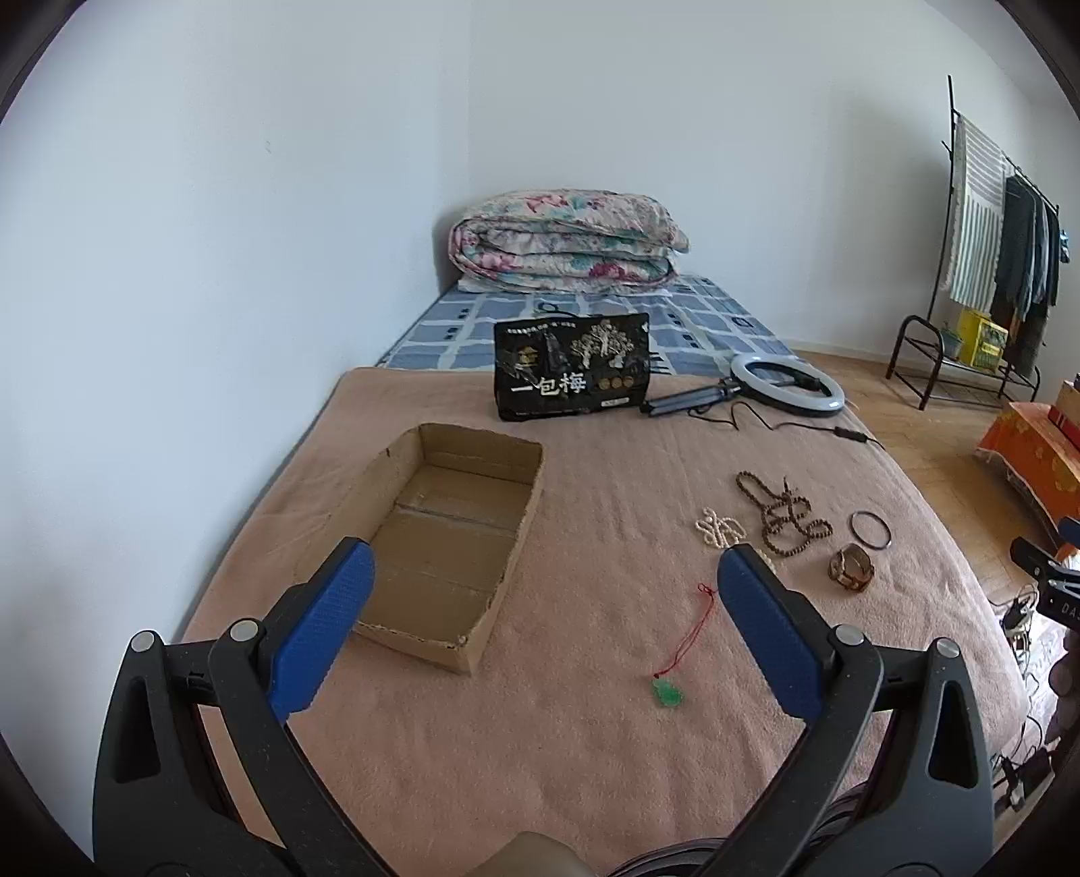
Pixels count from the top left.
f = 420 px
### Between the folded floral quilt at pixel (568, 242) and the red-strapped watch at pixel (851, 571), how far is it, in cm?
~114.2cm.

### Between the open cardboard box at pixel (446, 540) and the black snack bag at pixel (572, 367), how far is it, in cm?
~31.6cm.

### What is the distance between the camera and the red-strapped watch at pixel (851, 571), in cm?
~35.0cm.

